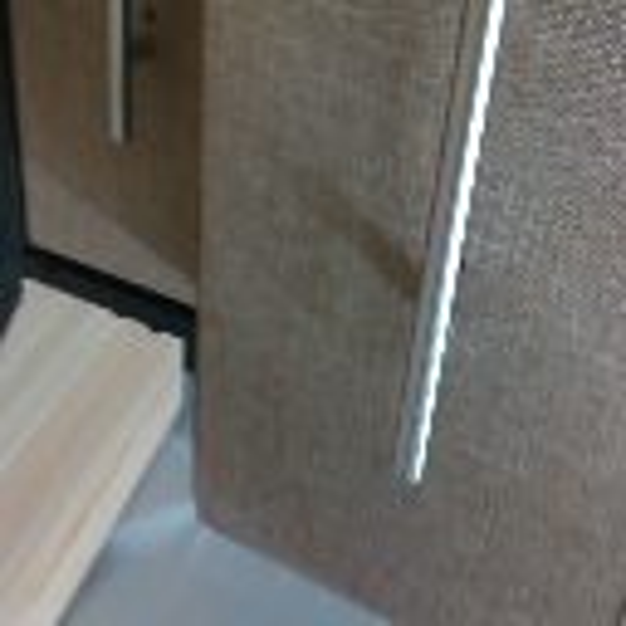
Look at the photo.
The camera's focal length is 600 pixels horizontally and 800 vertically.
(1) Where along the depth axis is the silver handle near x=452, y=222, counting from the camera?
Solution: ~17.6 centimetres
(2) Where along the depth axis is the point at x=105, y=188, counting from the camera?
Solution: ~42.6 centimetres
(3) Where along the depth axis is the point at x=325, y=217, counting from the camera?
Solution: ~22.2 centimetres
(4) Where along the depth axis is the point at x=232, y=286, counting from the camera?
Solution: ~24.7 centimetres
